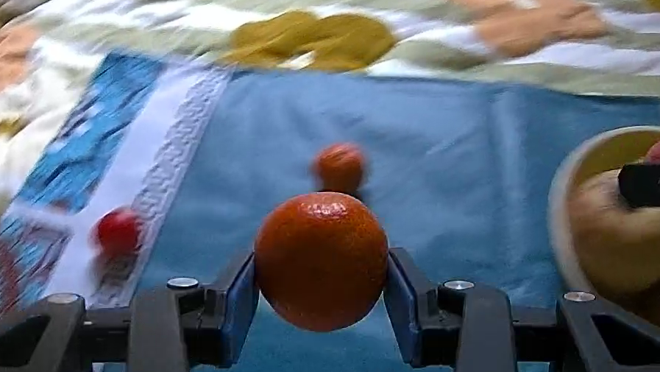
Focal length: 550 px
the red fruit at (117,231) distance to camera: 0.332 meters
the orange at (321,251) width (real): 0.033 meters
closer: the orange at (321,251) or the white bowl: the orange
